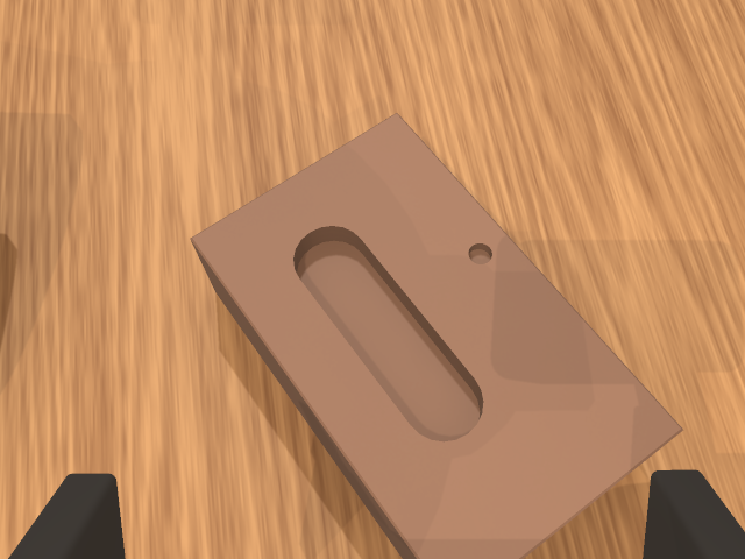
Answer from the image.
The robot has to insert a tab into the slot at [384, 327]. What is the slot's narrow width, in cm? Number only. 1.7
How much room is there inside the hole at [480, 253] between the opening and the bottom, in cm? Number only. 0.3
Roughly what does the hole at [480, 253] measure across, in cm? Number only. 0.5
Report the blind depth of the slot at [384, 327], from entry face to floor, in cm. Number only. 0.8
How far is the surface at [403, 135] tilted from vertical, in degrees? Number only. 90
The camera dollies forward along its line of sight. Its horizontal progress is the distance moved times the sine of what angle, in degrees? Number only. 25
